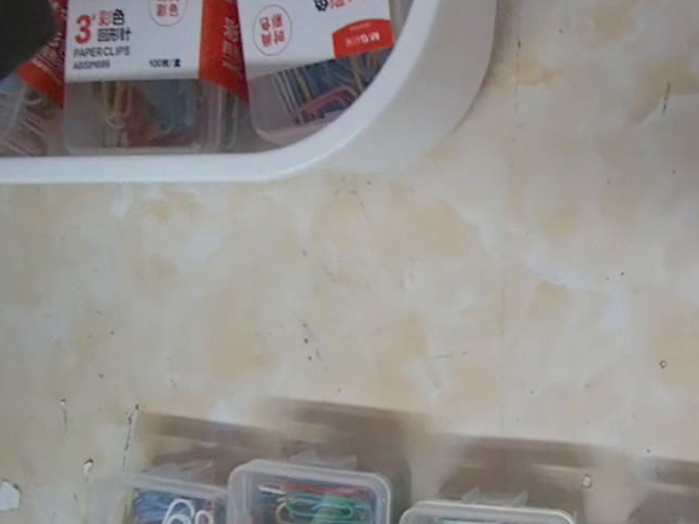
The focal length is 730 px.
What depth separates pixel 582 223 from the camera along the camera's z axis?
0.682ft

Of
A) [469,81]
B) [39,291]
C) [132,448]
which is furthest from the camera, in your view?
[39,291]

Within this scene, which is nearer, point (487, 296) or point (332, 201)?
point (487, 296)

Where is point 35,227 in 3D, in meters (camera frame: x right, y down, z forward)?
(-0.108, -0.009, 0.319)

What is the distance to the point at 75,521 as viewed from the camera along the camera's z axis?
0.305m

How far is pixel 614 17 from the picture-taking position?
0.675ft

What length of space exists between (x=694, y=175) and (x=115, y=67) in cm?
17.9

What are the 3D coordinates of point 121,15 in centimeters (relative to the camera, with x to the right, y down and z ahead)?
(-6.4, -6.9, 26.3)

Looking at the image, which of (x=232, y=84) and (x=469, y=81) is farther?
(x=232, y=84)

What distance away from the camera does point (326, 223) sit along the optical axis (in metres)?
0.256

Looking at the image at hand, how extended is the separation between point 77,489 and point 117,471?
0.020 meters

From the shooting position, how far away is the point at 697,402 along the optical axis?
0.612ft

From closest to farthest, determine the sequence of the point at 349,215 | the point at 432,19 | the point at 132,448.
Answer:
the point at 432,19, the point at 349,215, the point at 132,448

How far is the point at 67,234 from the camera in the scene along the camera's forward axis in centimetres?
31.2

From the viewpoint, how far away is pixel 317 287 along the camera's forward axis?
0.256 m

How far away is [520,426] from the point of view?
0.706ft

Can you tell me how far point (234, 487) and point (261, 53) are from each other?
0.123 m

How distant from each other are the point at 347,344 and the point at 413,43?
10.4 cm

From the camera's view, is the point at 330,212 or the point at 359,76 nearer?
the point at 359,76

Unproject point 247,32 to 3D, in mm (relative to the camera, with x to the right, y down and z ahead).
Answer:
(-26, -63, 245)

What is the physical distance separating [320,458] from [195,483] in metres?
0.042

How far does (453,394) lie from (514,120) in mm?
81

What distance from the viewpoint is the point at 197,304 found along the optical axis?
0.922 feet
